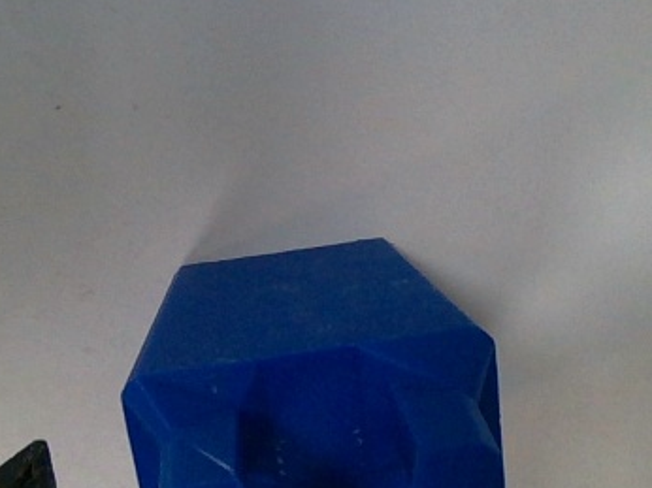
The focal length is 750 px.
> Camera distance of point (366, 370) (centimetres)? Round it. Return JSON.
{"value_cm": 9}
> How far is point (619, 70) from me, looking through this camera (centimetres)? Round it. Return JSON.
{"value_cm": 16}
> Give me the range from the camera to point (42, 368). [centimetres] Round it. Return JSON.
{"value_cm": 15}
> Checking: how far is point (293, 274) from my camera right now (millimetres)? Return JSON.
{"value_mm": 128}
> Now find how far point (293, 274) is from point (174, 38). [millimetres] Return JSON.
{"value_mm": 51}
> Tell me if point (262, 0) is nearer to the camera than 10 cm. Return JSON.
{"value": false}
